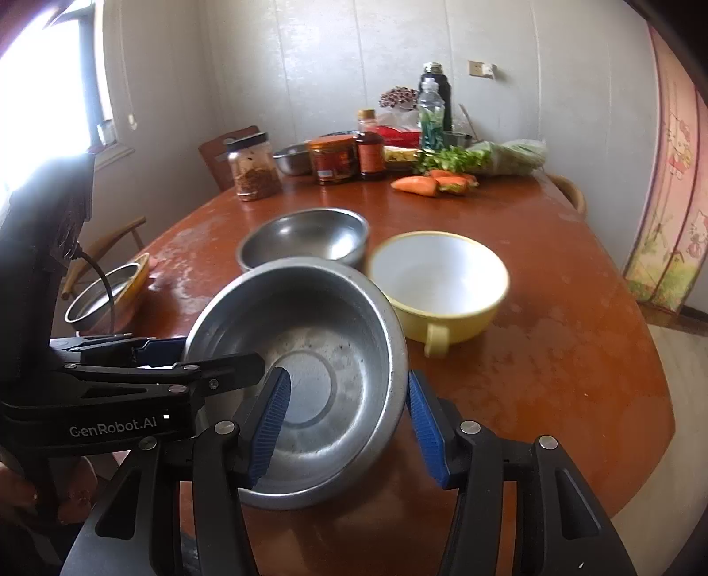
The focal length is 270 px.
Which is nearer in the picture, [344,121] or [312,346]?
[312,346]

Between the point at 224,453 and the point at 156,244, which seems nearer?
the point at 224,453

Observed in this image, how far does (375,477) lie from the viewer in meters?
0.139

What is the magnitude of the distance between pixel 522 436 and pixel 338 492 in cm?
12.8

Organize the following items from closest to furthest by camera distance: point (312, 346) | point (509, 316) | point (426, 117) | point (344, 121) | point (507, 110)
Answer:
point (312, 346) < point (509, 316) < point (426, 117) < point (507, 110) < point (344, 121)

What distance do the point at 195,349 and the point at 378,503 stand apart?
0.491ft

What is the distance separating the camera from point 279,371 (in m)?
0.116

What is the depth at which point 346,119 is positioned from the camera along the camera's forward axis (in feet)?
3.601

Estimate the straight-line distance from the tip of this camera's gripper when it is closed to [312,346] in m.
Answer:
0.056

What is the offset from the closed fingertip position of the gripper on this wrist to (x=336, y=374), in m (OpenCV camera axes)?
(-0.009, 0.008, 0.037)

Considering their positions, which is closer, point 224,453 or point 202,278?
point 224,453

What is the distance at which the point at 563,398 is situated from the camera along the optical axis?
15.0 cm

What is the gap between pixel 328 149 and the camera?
487 millimetres

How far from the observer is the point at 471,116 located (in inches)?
34.80

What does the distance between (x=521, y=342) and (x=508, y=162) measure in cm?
50.0

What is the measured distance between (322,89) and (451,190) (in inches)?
42.05

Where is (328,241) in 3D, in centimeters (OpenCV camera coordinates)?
(-2.0, -6.0, 26.3)

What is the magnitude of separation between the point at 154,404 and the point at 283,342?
114mm

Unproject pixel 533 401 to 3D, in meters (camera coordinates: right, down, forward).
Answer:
(0.133, 0.071, 0.156)

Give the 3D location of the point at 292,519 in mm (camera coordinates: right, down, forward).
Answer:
(-34, 128, 122)

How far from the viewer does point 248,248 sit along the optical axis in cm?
24.2

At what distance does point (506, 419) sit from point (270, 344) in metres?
0.173

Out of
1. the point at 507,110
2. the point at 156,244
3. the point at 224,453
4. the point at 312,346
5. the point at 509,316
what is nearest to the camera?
the point at 224,453

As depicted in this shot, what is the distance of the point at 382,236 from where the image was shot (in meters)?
0.343

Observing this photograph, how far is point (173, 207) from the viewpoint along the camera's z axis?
43.67 inches

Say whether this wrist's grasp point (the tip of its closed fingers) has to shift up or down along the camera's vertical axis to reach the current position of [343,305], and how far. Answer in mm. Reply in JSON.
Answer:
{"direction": "up", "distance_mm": 34}

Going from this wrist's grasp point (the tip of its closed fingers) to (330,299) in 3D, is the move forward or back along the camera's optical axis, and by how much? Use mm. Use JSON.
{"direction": "forward", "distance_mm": 44}
